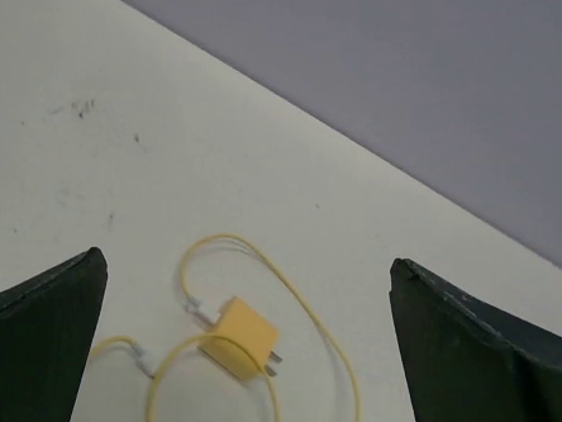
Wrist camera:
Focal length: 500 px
Hey, which is nearer the camera, the spot at (418, 70) or the spot at (10, 283)?
Answer: spot at (10, 283)
how far past the spot at (544, 365) is the spot at (480, 172), depth-wise
In inches, please. Digits only.
Answer: 23.6
distance the spot at (544, 365) and the spot at (480, 172)
In inches, please. Digits only.
Answer: 25.4
For this image, determine the depth of the spot at (137, 408). In inches, please. Digits only.
Answer: 11.7
How far from the spot at (10, 283) is the spot at (418, 70), in inches? Digits only.
Answer: 18.1
Depth to the spot at (179, 217), please. In inches, please. Digits only.
Answer: 15.7
Between the spot at (179, 217) and the spot at (53, 13), what's the distance, in inches? Digits only.
Answer: 8.9
Range to the spot at (53, 13), in inches? Digits only.
Answer: 17.4
